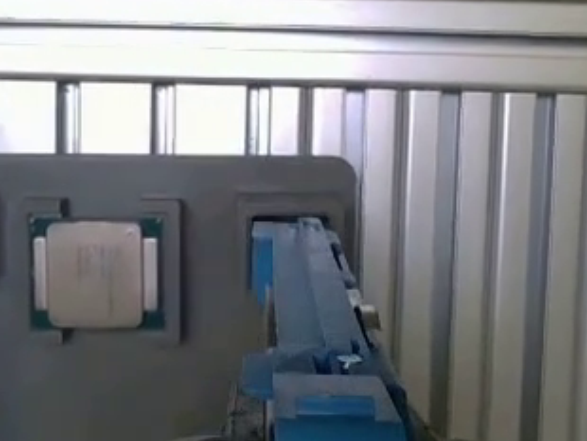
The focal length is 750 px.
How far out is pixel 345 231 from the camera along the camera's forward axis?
12.11 inches

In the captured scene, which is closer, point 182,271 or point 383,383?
point 383,383

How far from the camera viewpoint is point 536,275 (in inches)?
12.75

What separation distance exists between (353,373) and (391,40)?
0.198 metres

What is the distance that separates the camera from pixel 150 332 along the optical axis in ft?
0.995

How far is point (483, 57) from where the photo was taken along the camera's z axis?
314 mm

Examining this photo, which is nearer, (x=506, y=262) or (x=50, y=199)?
(x=50, y=199)

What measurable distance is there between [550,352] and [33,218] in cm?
22.2

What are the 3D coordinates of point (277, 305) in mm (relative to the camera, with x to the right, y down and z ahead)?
(-4, 21, 186)

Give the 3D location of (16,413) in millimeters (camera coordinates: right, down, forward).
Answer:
(-115, 80, 310)

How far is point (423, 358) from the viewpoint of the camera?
1.061 feet

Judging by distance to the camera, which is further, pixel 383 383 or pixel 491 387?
pixel 491 387

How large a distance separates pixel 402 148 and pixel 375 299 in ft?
0.210

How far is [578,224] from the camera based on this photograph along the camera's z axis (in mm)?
322

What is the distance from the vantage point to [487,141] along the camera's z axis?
317mm

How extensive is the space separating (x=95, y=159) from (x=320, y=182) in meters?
0.092

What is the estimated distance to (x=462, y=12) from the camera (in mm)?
311

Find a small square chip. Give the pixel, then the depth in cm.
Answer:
(95, 277), 29.3 cm
